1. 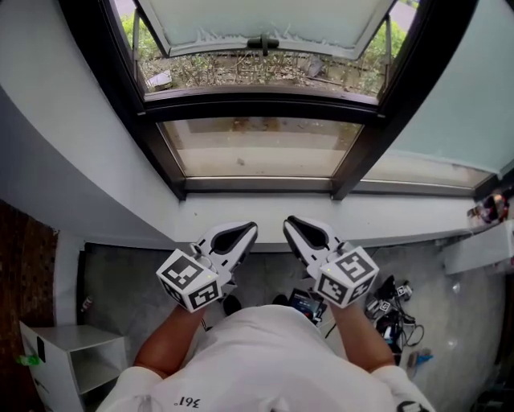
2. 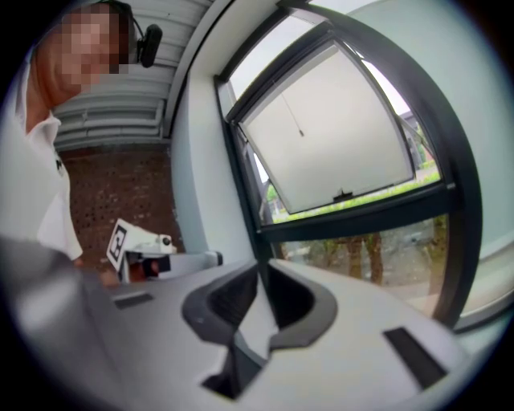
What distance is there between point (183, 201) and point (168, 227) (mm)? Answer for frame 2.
794

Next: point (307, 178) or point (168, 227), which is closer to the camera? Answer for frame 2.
point (307, 178)

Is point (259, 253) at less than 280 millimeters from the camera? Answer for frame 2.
no

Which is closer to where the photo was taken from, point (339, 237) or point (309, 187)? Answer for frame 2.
point (339, 237)

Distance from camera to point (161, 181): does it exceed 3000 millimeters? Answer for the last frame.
no

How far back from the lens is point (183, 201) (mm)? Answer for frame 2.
840

